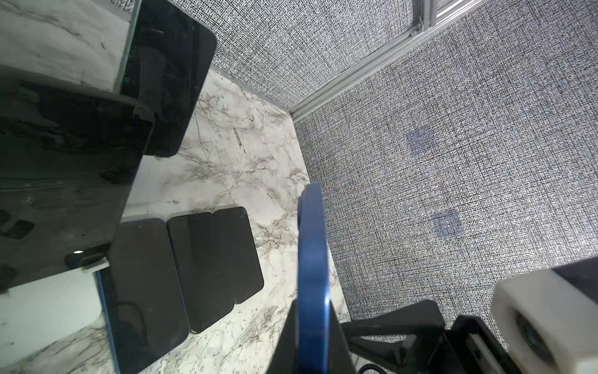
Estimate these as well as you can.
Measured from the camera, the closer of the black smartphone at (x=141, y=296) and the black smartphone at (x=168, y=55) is the black smartphone at (x=168, y=55).
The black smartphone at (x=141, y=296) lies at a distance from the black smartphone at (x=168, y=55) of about 23.8 cm.
